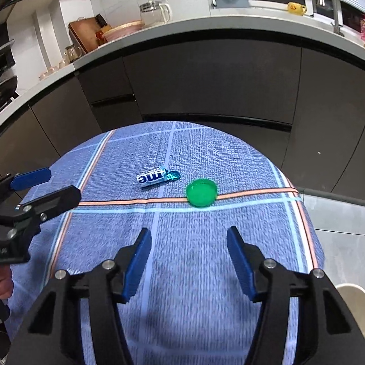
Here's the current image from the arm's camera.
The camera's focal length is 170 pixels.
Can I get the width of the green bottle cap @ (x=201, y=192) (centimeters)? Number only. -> 3.8
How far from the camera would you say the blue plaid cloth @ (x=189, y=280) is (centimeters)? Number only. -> 14.3
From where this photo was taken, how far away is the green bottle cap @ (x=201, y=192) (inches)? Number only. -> 8.0
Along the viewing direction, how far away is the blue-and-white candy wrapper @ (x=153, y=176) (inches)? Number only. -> 8.4
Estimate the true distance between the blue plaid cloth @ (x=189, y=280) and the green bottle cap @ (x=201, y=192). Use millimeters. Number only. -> 101
